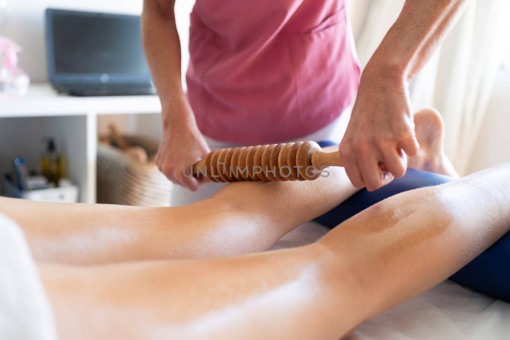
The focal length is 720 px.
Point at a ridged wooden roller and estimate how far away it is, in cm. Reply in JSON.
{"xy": [267, 162], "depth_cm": 123.6}
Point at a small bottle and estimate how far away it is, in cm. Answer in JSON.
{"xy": [52, 163], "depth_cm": 224.4}
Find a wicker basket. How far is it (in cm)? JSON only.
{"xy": [131, 177], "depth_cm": 216.8}
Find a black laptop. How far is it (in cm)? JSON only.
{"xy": [96, 53], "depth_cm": 225.5}
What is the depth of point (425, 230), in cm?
113.6
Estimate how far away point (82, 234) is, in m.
1.09
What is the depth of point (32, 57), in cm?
227.4
